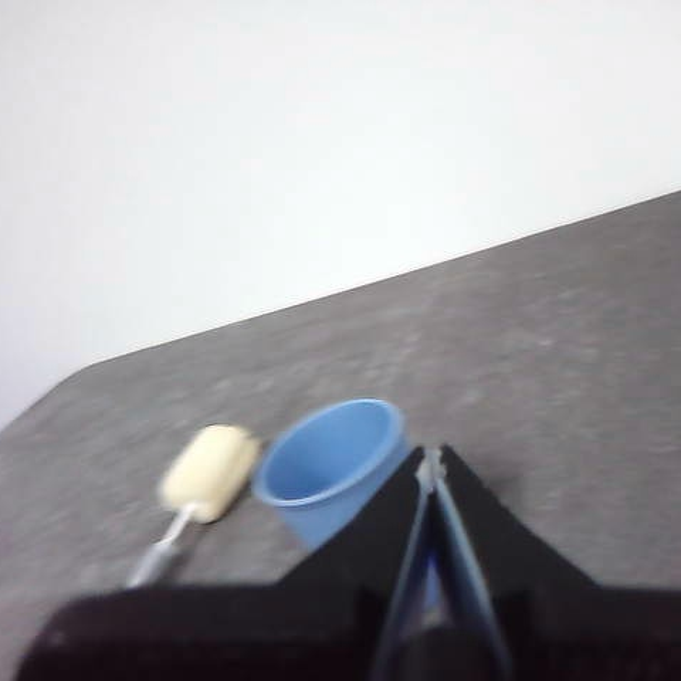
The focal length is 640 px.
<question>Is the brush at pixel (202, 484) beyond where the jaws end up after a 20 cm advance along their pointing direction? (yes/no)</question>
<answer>yes</answer>
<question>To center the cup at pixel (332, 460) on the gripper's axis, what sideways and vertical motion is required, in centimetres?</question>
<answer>5.9 cm left and 13.3 cm down</answer>
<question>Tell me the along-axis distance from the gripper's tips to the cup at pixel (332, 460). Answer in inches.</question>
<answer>8.4 in</answer>
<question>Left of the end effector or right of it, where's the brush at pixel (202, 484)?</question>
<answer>left</answer>
